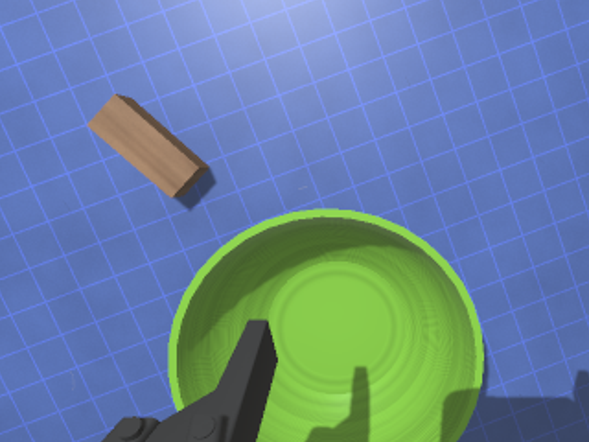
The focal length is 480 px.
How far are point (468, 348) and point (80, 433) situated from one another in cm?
18.7

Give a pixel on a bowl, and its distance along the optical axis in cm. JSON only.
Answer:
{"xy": [339, 350], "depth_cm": 22.7}

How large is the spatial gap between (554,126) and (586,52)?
3.6 cm

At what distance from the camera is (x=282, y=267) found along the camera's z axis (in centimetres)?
22.0

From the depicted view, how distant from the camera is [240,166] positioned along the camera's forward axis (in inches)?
8.95

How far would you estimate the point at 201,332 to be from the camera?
0.682ft

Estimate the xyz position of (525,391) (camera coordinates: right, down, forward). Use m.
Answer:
(0.112, 0.084, 0.218)

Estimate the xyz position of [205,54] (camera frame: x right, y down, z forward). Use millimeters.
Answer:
(-37, -73, 224)

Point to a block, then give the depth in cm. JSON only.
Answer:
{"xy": [148, 146], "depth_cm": 21.9}

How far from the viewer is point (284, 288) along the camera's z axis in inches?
8.91

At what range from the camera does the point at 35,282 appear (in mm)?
250

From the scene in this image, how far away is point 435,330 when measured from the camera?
0.206 meters

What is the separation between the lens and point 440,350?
0.203 metres

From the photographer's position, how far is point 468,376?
0.601ft
